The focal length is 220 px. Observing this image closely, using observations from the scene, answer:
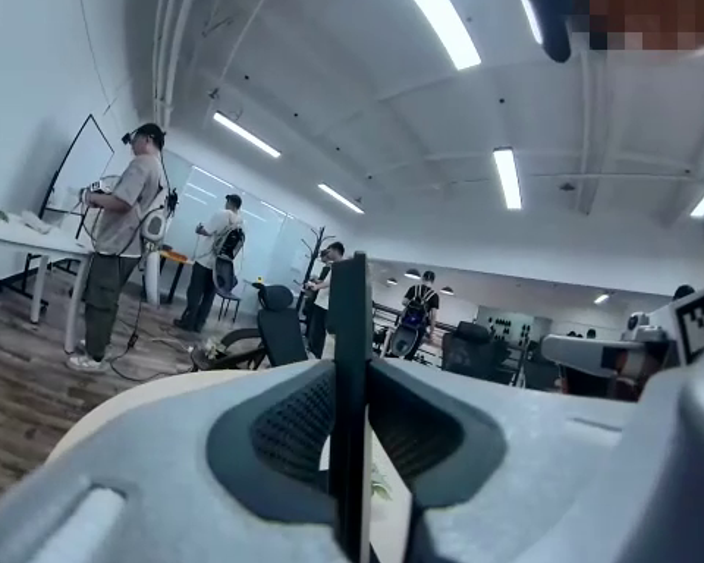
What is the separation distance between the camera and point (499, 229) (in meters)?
3.748

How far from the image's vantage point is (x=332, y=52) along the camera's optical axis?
184.4 cm

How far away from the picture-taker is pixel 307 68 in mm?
2154

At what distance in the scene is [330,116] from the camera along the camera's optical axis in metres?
3.041

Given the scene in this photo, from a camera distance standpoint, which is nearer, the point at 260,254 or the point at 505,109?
the point at 505,109

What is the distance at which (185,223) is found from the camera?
3357 millimetres

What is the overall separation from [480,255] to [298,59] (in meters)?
4.437

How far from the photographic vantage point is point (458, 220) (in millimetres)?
4314

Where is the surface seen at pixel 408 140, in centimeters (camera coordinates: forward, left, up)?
(310.3, -92.8, 228.5)

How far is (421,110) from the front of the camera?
2428 millimetres

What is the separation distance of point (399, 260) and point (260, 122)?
4098 millimetres

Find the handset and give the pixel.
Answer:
[349,367]

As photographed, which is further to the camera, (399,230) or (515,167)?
(399,230)

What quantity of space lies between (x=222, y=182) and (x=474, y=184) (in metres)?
4.811

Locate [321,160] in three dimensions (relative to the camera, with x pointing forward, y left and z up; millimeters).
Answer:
(4151, 631, 2500)

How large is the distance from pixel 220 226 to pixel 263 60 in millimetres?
2452

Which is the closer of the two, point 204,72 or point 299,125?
point 204,72

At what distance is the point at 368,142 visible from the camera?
11.428 ft
